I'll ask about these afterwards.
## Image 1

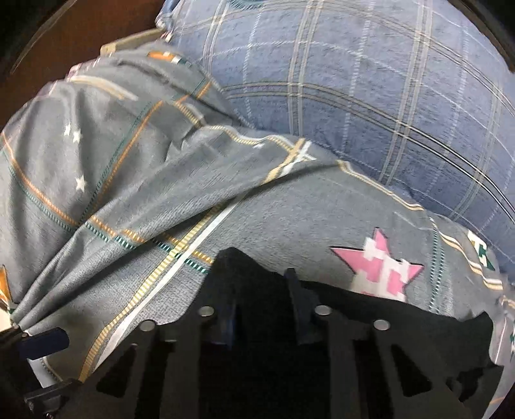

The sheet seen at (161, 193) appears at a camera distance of 0.178 metres.
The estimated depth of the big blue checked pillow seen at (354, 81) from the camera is 0.185 metres.
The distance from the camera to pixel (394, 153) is 0.216 metres.
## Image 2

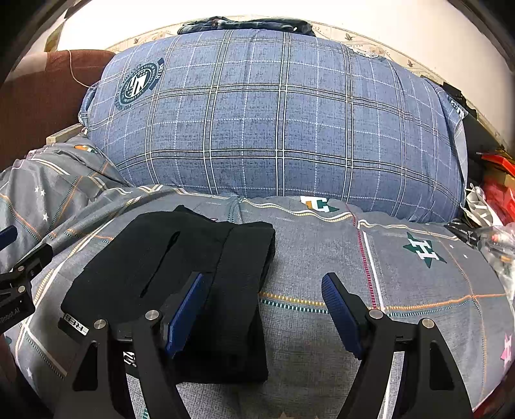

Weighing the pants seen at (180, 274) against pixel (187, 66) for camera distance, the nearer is the pants seen at (180, 274).
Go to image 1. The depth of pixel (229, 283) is 0.096 metres.
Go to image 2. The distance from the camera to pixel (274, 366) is 0.130 metres.
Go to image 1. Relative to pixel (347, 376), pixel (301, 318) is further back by 0.033 metres.
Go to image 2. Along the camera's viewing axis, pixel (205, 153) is 0.399 metres out.
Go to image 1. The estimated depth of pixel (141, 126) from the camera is 0.187 metres.
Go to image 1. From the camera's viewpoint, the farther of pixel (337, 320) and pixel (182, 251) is pixel (182, 251).
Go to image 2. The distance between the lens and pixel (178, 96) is 0.364 metres.
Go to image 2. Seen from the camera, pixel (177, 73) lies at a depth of 0.349 metres.
